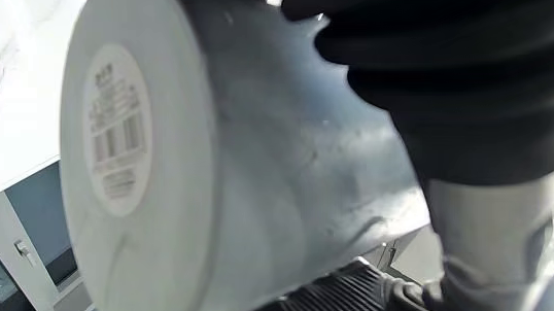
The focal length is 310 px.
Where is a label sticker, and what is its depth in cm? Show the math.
Position in the image: (116, 101)
Opposite edges: (117, 45), (117, 215)
Size in the image = 215 − 45 = 170 px
True size ≈ 4.1 cm
Distance = focal length × true size / size in the image = 310 × 4.1 / 170 = 7.5 cm
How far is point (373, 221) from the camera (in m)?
0.07
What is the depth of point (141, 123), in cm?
6.9
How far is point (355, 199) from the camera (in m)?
0.07
